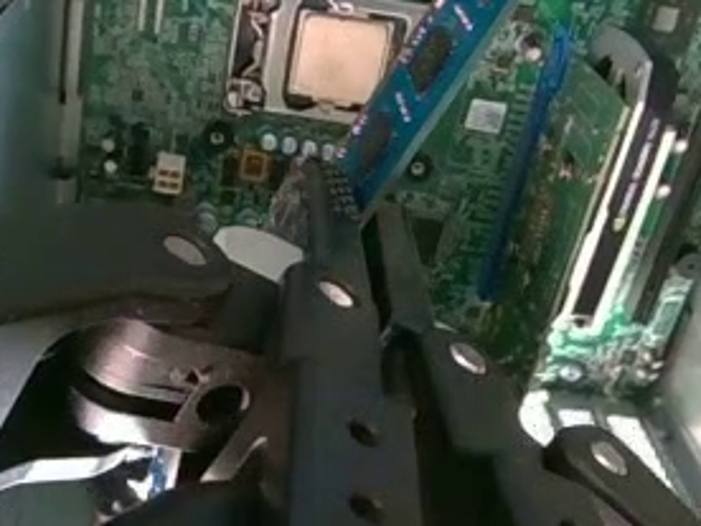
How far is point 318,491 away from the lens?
0.085 m

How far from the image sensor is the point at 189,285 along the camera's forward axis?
11.2 centimetres

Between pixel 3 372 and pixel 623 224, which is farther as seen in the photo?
pixel 623 224

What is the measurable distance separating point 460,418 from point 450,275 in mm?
290

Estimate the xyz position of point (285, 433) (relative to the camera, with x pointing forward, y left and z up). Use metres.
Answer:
(0.093, 0.006, -0.016)

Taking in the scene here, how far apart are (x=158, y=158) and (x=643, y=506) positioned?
0.280m

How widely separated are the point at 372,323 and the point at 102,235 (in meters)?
0.034

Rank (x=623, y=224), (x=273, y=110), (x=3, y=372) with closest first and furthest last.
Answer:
(x=3, y=372)
(x=623, y=224)
(x=273, y=110)

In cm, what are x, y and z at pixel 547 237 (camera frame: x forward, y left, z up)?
(34.0, -6.4, 0.8)

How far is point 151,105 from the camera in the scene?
1.180 ft

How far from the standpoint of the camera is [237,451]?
0.359 feet

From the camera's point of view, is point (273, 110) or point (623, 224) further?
point (273, 110)

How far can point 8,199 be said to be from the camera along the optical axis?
288 millimetres

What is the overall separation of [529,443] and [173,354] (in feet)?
0.134

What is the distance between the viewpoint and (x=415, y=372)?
0.411ft

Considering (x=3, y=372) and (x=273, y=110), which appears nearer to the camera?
(x=3, y=372)

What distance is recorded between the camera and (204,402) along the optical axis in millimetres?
117

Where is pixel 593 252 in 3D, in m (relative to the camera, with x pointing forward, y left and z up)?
(0.320, -0.075, 0.003)

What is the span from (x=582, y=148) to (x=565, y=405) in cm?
14.1

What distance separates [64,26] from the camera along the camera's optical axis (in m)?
0.348

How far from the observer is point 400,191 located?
0.383m

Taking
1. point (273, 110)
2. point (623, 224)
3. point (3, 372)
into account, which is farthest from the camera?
point (273, 110)

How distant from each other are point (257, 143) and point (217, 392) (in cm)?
25.9
